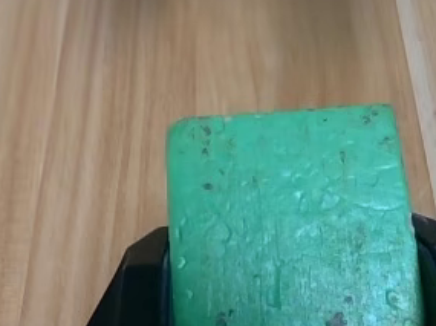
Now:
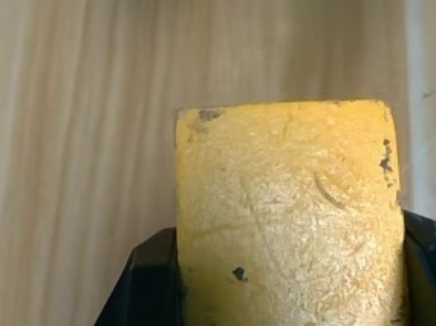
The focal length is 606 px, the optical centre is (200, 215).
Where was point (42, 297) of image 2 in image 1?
out of view
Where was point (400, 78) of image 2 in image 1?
[405, 98]
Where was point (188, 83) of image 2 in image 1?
[172, 123]
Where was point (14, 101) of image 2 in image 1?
out of view
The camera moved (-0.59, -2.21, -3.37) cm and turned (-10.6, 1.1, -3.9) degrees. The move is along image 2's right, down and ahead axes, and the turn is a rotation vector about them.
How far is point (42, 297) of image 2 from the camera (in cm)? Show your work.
Same point in image 1: out of view, so can't triangulate
Depth ≈ 23.1 cm
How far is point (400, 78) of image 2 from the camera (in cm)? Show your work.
Same point in image 1: (405, 98)
Lens distortion: small
Corrected for the turn = (405, 98) rotated by (10.6, -1.1, 3.9) degrees = (414, -8)
Shift in y = -8 − 78 = -86 px
Pixels from centre = -8 − 215 = -223 px
Depth = (focal length × move down − pixels from centre × move ahead) ÷ shift = (606 × (-2.21) − (-223) × (-3.37)) ÷ (-86) = (-1339.26 − 751.51) ÷ (-86) = -2090.77 ÷ (-86) = 24.3 cm
